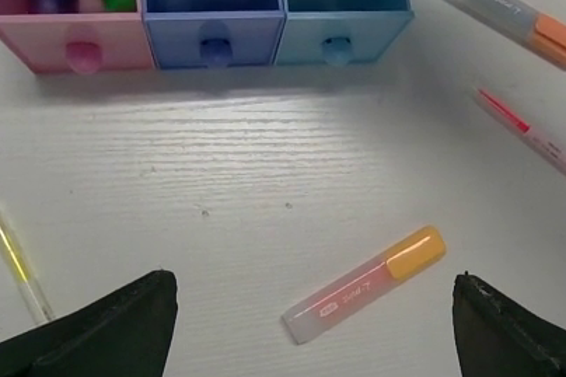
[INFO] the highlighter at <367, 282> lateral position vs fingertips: 1.1 inches right.
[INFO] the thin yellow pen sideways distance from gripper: 6.9 inches left.
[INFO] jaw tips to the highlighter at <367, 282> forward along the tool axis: 4.6 inches.
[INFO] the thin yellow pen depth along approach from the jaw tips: 3.6 inches.
